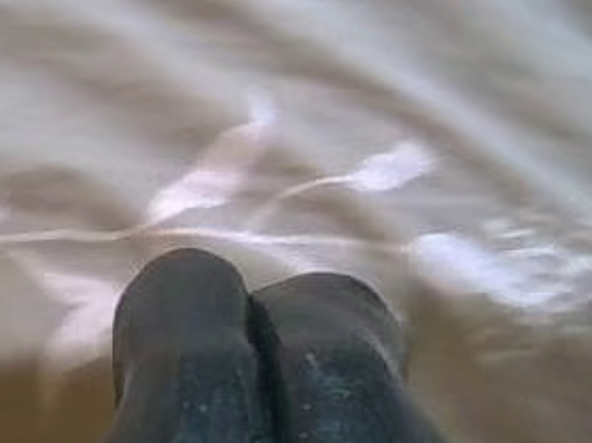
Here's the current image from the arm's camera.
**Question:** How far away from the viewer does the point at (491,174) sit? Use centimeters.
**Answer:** The depth is 30.3 centimeters.

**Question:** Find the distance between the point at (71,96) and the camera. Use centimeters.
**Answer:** I'd say 31.5 centimeters.

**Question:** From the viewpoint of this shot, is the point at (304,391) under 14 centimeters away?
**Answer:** Yes

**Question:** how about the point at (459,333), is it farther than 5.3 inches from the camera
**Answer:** Yes

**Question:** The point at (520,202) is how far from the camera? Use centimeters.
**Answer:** The point at (520,202) sits about 30.0 centimeters away.

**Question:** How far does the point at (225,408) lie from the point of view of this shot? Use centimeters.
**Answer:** That's 6.4 centimeters.

